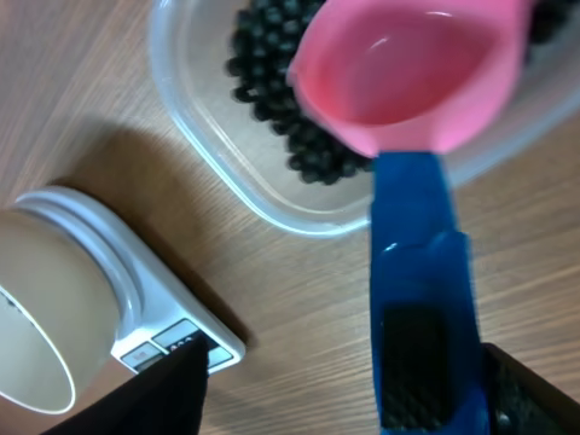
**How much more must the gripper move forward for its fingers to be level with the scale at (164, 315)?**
~0.190 m

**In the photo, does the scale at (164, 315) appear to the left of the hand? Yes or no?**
Yes

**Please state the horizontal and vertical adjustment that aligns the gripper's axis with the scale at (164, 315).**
0.149 m left, then 0.140 m down

